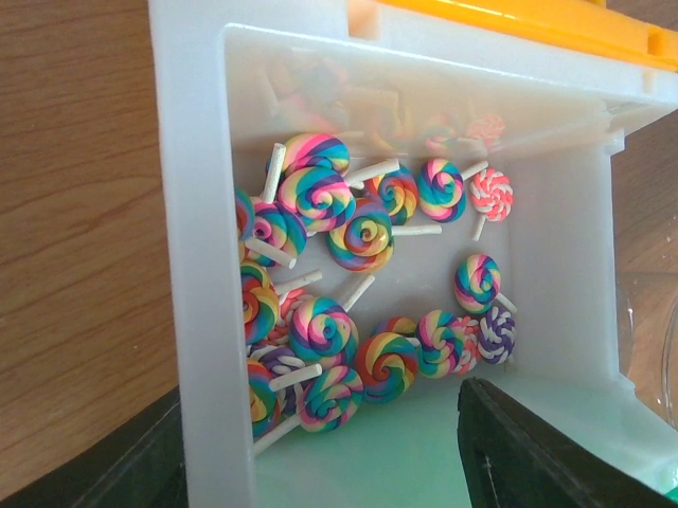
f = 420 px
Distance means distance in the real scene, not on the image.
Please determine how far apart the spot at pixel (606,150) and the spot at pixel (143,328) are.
18.1 cm.
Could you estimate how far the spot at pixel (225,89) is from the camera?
6.4 cm.
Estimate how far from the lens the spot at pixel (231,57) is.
7.4 cm.
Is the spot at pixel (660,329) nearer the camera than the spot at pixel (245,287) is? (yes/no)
No.
